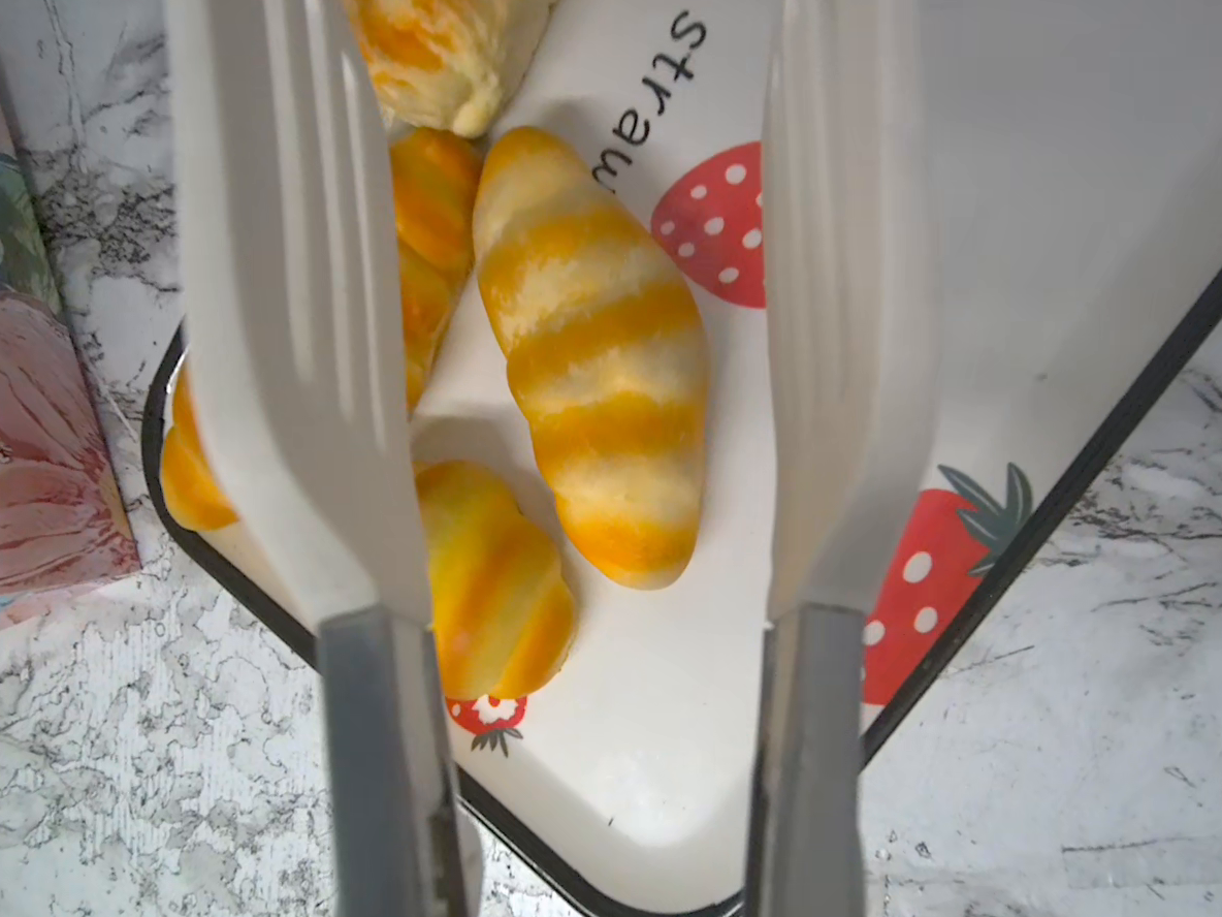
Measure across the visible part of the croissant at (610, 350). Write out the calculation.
Actual size ≈ 5.7 cm
Edges: (509, 383), (700, 322)
Apparent size = √((700 - 509)² + (383 - 322)²) = 201 px
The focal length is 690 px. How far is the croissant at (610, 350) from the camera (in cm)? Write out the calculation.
Distance = focal length × actual size / apparent size = 690 × 5.7 / 201 = 19.6 cm
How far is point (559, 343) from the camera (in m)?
0.19
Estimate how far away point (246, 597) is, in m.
0.25
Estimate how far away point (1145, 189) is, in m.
0.18
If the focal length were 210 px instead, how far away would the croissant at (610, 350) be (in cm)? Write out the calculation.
Distance = focal length × actual size / apparent size = 210 × 5.7 / 201 = 6.0 cm
